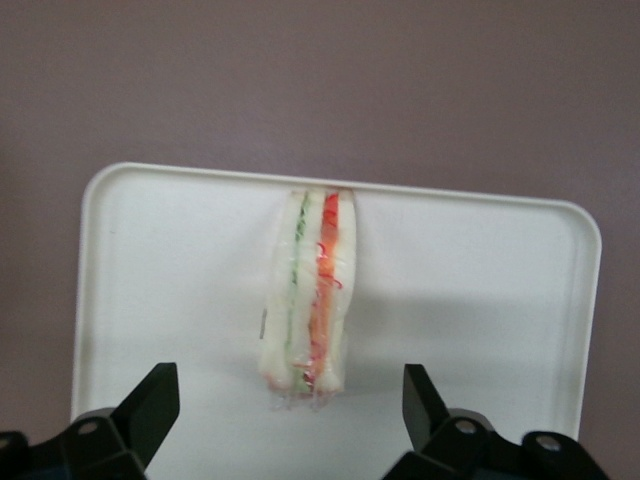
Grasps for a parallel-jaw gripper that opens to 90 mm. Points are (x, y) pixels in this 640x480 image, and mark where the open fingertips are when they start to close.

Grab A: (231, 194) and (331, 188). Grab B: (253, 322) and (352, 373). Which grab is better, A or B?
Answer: B

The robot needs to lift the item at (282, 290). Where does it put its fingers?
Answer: [[245, 262], [372, 302]]

